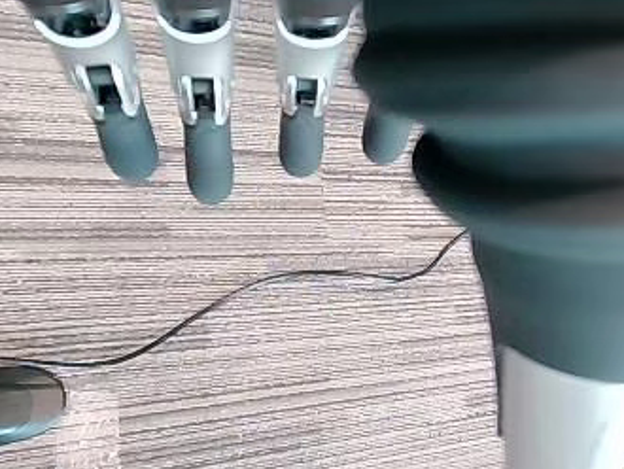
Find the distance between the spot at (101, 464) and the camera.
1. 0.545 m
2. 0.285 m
1
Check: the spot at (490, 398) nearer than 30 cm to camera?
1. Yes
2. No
2
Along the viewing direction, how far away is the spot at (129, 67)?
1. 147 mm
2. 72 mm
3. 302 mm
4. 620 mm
1
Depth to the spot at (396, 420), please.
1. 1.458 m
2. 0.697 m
2
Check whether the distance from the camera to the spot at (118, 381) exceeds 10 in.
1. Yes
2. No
1
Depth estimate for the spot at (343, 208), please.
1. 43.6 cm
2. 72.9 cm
2
